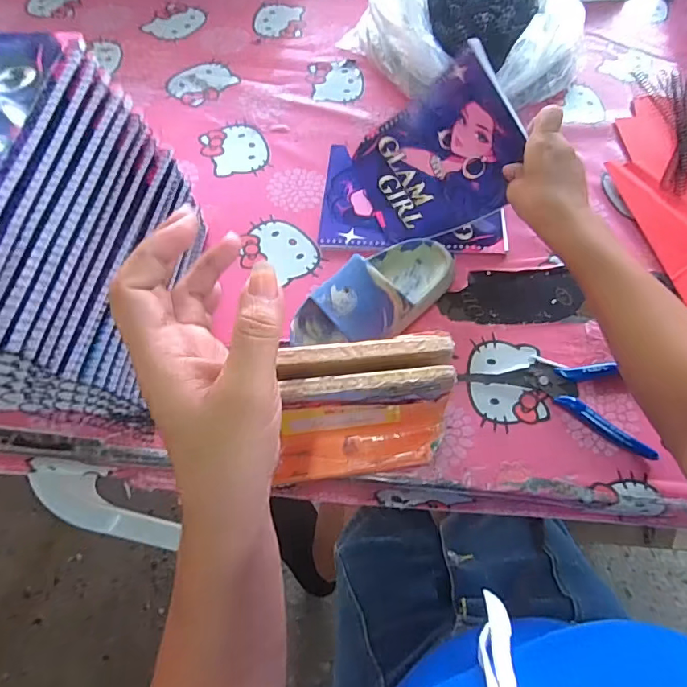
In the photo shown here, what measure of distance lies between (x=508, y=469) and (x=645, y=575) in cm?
97.9

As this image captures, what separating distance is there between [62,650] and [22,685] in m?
0.08

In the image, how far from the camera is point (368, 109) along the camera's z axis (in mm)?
580

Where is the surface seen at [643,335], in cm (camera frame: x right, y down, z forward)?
(21.9, -0.6, 31.8)

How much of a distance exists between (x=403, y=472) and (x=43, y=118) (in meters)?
0.34

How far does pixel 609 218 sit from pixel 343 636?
531mm

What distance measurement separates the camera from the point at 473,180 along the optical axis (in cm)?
47.7

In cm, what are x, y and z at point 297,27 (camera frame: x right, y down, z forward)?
(-6.3, -45.2, 65.5)

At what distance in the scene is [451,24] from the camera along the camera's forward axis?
1.738 ft

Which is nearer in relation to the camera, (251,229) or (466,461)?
(466,461)

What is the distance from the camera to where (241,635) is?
26.5 cm

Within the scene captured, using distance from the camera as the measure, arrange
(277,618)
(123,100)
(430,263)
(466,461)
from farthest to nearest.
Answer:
(430,263)
(466,461)
(123,100)
(277,618)

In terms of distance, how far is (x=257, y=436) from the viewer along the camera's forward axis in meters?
0.22

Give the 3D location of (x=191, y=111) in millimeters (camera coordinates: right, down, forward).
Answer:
(-183, -290, 596)

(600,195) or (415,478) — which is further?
(600,195)

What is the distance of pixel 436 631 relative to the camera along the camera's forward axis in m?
0.48

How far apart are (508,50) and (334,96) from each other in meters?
0.22

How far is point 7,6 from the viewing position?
70.5 centimetres

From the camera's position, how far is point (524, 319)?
0.45 m

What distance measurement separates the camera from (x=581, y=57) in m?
0.57

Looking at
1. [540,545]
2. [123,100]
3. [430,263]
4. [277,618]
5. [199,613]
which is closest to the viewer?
[199,613]

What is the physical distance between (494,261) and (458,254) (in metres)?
0.04

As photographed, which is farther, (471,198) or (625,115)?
(625,115)
